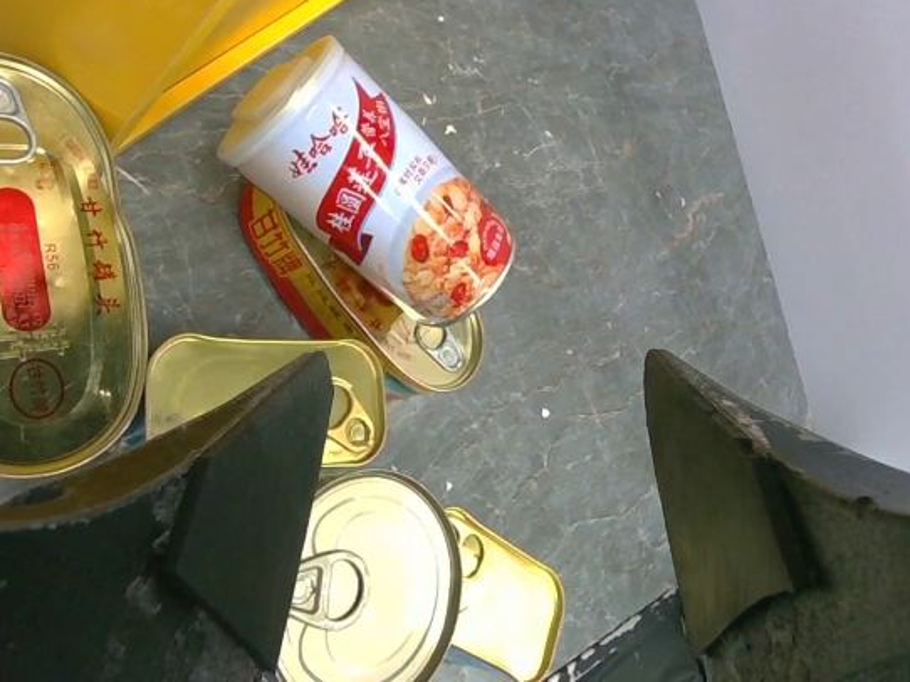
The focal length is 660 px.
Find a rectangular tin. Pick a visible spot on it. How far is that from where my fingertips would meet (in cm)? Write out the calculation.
Where the fingertips would meet: pixel (483, 362), depth ≈ 14.9 cm
Rectangular tin: pixel (333, 299), depth ≈ 30.4 cm
Forward = object depth − fingertip depth = 30.4 − 14.9 = 15.5 cm
Right of the fingertips ≈ -7.2 cm
Down from the fingertips ≈ -0.9 cm
Total distance = √(forward² + right² + down²) = √(15.5² + (-7.2)² + (-0.9)²) = 17.1 cm
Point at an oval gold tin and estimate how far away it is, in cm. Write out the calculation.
Pixel: (44, 296)
Edge pixels: (46, 73), (46, 474)
Span in the image = 474 − 73 = 401 px
True span ≈ 14.2 cm
Distance = focal length × true span ÷ span in the image = 660 × 14.2 ÷ 401 = 23.4 cm
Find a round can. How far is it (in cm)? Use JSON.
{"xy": [318, 135], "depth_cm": 24.1}
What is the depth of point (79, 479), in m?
0.081
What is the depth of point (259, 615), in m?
0.104
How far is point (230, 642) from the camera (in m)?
0.093
